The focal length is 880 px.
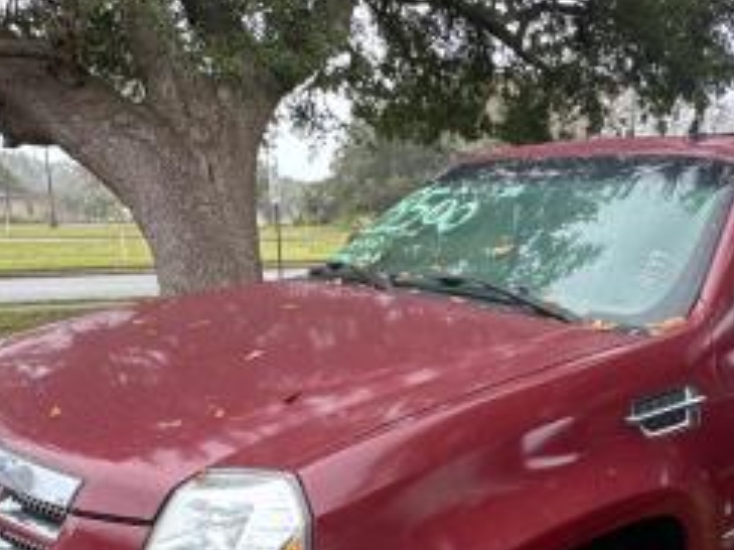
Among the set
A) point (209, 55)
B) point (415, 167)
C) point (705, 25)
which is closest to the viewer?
point (209, 55)

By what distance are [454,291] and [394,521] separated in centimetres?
118

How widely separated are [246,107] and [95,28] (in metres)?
1.27

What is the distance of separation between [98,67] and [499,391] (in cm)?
761

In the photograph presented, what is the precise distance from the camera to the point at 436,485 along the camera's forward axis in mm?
1645

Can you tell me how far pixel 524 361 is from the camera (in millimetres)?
1971

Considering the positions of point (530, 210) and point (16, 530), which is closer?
point (16, 530)

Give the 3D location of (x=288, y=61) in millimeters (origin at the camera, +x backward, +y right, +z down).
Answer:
(-7150, -541, -1560)

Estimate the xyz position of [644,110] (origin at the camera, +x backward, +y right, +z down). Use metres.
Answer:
(-12.14, 3.86, -2.23)

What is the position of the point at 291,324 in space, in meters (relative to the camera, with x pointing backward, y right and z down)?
(-2.49, -0.20, 0.15)

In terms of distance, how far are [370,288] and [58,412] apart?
116 cm

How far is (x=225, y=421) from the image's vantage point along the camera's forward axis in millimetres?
1785

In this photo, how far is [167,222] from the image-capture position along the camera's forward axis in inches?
301

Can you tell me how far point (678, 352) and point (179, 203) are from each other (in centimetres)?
601

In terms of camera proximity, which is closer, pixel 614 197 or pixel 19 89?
pixel 614 197

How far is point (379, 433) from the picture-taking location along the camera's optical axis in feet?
5.41

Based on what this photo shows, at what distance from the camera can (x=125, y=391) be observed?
2050 millimetres

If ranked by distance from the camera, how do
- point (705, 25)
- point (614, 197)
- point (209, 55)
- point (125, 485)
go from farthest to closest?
point (705, 25), point (209, 55), point (614, 197), point (125, 485)

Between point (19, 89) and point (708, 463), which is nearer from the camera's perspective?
point (708, 463)

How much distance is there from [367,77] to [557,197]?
831cm

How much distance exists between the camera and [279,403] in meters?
1.85

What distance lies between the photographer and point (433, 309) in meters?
2.50

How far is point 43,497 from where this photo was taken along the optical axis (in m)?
1.75
